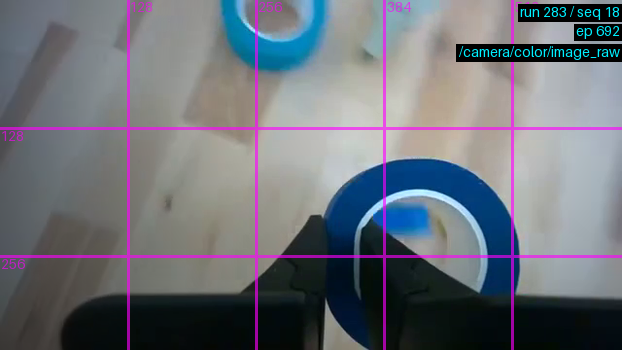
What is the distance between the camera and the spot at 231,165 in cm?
About 19.6 centimetres
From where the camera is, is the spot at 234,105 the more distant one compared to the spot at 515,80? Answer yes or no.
No
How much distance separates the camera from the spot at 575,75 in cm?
About 24.3 centimetres
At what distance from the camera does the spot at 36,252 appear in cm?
About 17.5 centimetres
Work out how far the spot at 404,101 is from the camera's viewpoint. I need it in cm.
About 21.8 centimetres
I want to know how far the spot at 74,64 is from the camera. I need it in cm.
About 18.6 centimetres
